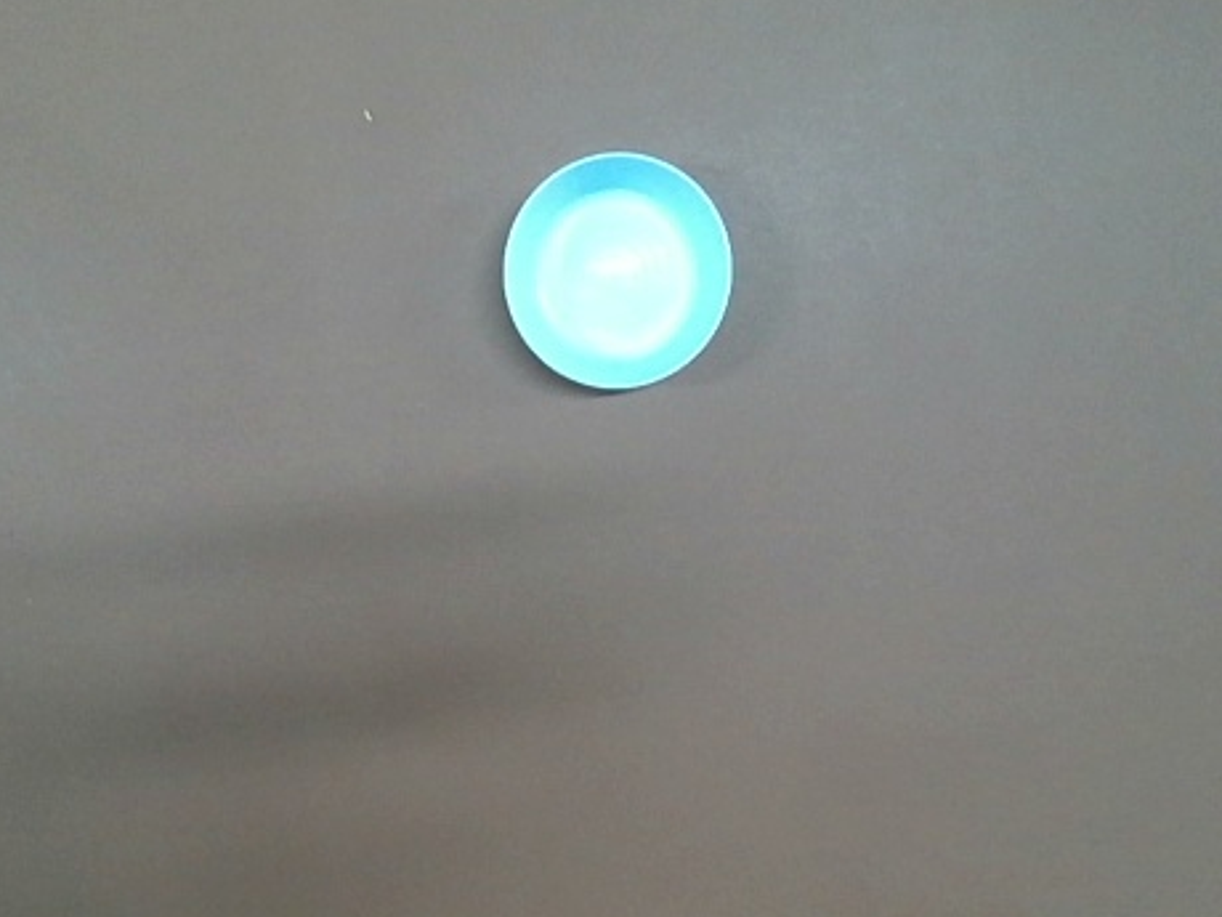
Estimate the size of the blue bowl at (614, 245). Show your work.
Real size ≈ 12.5 cm
Edge pixels: (618, 152), (618, 389)
Size in pixels = 389 − 152 = 237 px
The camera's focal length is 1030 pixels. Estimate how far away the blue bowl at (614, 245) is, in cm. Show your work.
Depth = focal length × real size ÷ size in pixels = 1030 × 12.5 ÷ 237 = 54.3 cm
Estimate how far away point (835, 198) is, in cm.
56.6
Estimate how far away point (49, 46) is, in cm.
56.1
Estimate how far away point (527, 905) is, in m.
0.669
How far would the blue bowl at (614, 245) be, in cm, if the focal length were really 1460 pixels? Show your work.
Depth = focal length × real size ÷ size in pixels = 1460 × 12.5 ÷ 237 = 77.0 cm
